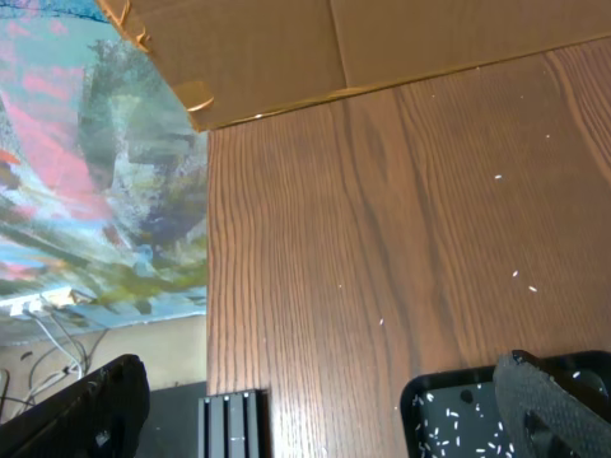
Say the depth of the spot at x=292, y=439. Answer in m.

approx. 0.390 metres

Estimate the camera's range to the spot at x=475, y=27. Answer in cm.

approx. 47.5 centimetres

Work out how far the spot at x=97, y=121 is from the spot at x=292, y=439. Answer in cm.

approx. 47.8 centimetres

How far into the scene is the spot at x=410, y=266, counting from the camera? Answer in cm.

approx. 43.4 centimetres

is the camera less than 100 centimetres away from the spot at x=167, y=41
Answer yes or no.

yes

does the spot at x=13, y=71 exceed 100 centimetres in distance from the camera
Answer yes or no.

no

